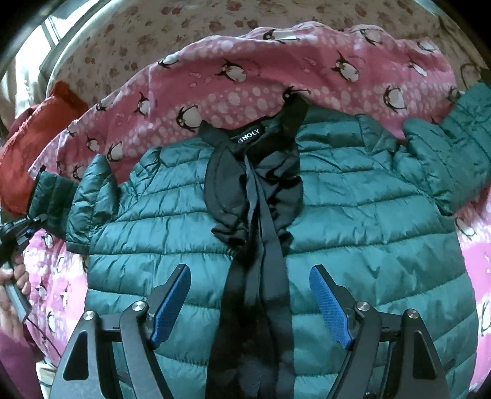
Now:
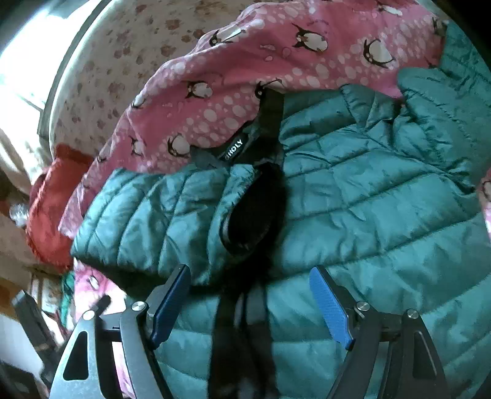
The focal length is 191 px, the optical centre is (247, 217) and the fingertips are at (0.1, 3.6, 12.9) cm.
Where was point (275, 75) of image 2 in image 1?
[307, 86]
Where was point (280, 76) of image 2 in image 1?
[311, 88]
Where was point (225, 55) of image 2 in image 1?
[273, 52]
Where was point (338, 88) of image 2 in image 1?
[354, 115]
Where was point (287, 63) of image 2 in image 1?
[320, 80]
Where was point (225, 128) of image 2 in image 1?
[242, 115]
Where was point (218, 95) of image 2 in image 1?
[249, 84]
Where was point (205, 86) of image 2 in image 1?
[241, 71]
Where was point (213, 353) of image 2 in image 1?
[216, 332]
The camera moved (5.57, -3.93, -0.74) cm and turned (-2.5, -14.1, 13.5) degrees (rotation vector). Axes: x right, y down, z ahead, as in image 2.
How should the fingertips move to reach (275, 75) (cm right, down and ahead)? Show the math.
In image 1: (307, 86)
Lens distortion: noticeable, but triangulation still works here
Without the rotation = (307, 86) rotated by (2.5, 14.1, -13.5) degrees = (327, 42)
Shift in x = 327 − 275 = 52 px
Pixels from centre = 327 − 247 = 80 px
Depth = (focal length × move right − pixels from centre × move ahead) ÷ shift = (191 × 5.57 − 80 × (-0.74)) ÷ 52 = (1063.87 − (-59.2)) ÷ 52 = 1123.07 ÷ 52 = 21.6 cm
Right of the camera ≈ 4.1 cm
Down from the camera ≈ -20.6 cm
From the fingertips = (right, down, depth) − fingertips = (4.1, -20.6, 21.6) − (0.1, 3.6, 12.9) = (4.0, -24.2, 8.7) cm
Between the fingers? no
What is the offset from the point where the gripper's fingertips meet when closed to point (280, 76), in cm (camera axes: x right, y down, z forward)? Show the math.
In image 1: (311, 88)
Lens distortion: noticeable, but triangulation still works here
Without the rotation = (311, 88) rotated by (2.5, 14.1, -13.5) degrees = (332, 42)
Shift in x = 332 − 280 = 52 px
Pixels from centre = 332 − 247 = 85 px
Depth = (focal length × move right − pixels from centre × move ahead) ÷ shift = (191 × 5.57 − 85 × (-0.74)) ÷ 52 = (1063.87 − (-62.9)) ÷ 52 = 1126.77 ÷ 52 = 21.7 cm
Right of the camera ≈ 4.8 cm
Down from the camera ≈ -20.5 cm
From the fingertips = (right, down, depth) − fingertips = (4.8, -20.5, 21.7) − (0.1, 3.6, 12.9) = (4.7, -24.1, 8.8) cm
Between the fingers? no
